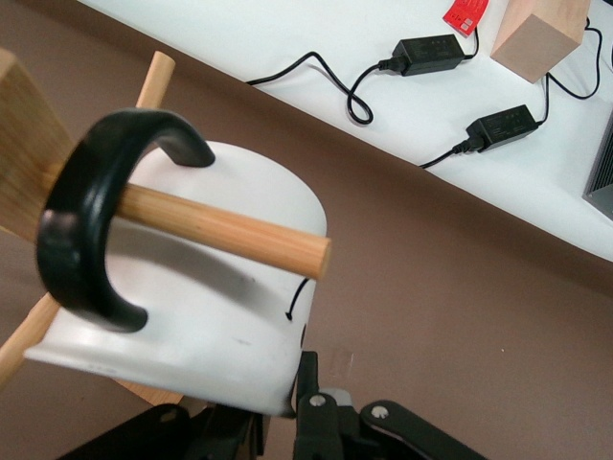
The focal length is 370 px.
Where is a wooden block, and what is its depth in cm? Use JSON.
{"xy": [542, 33], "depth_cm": 56.7}
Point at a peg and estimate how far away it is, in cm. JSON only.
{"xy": [219, 228], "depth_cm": 8.4}
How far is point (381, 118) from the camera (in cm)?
53.8
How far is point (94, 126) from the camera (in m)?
0.087
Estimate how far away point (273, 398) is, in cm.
12.2
